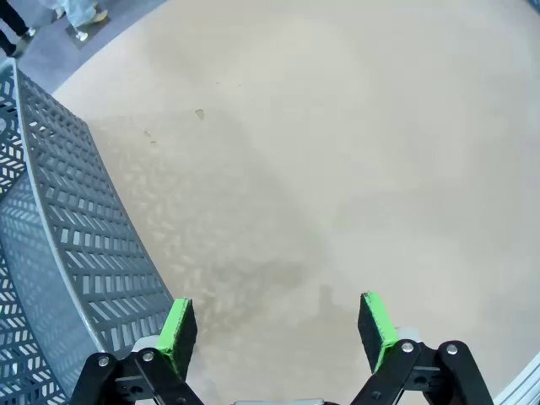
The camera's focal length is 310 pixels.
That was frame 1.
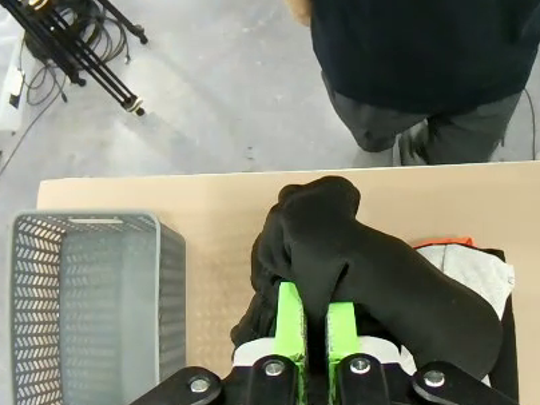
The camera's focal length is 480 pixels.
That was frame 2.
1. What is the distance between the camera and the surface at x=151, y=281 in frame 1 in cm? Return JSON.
{"estimate_cm": 24.0}
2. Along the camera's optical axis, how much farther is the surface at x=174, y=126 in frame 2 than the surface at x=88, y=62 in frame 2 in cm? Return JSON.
{"estimate_cm": 29.3}
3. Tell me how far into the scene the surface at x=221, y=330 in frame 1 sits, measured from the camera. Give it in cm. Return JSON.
{"estimate_cm": 24.5}
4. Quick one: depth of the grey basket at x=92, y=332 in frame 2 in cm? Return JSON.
{"estimate_cm": 67.0}
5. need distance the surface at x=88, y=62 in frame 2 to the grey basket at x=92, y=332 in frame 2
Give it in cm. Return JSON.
{"estimate_cm": 97.1}
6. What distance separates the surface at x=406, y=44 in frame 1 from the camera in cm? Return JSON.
{"estimate_cm": 26.6}
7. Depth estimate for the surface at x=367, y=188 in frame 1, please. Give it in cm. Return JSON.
{"estimate_cm": 24.8}
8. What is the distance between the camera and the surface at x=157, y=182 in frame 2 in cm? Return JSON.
{"estimate_cm": 70.4}
